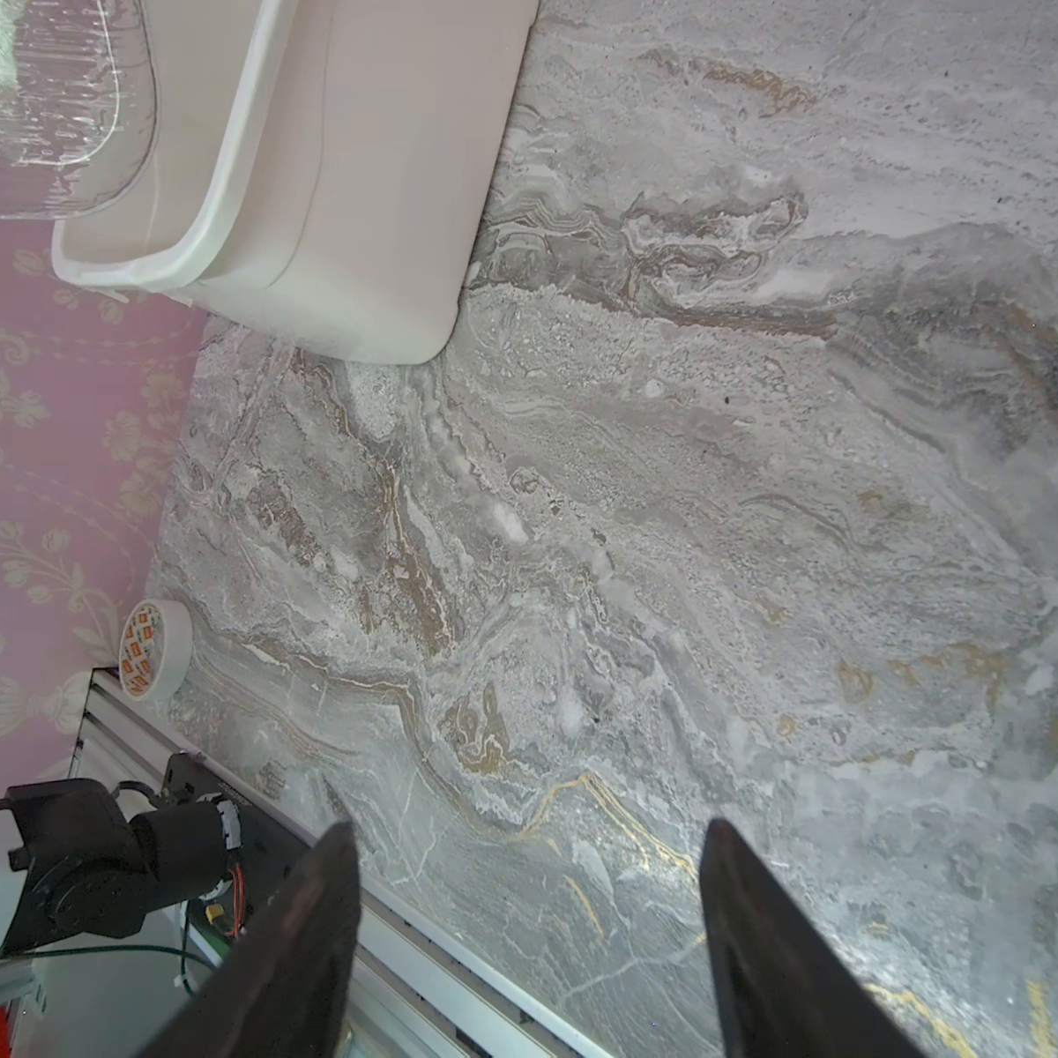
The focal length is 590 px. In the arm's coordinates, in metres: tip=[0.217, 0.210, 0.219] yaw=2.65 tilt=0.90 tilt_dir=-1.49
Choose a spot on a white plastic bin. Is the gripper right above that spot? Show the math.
White plastic bin: at (300, 207)
Where the gripper would land: (792, 749)
Error right in the picture ≈ -0.183 m
Error up in the picture ≈ 0.247 m
Picture right, in the arm's axes = (cos(yaw), sin(yaw)) = (cos(2.65), sin(2.65)) = (-0.882, 0.472)
Picture up, in the arm's axes = (-sin(yaw), cos(yaw)) = (-0.472, -0.882)
Move = error right * picture right + error up * picture up = -0.183 * (-0.882, 0.472) + 0.247 * (-0.472, -0.882) = (0.045, -0.304) m
Goal = tip + move = (0.217, 0.210) + (0.045, -0.304) = (0.262, -0.094) m
Length of the move = sqrt(0.045^2 + (-0.304)^2) = 0.307 m
Lined up (within 0.02 m)? 0.307 >= 0.02, so no
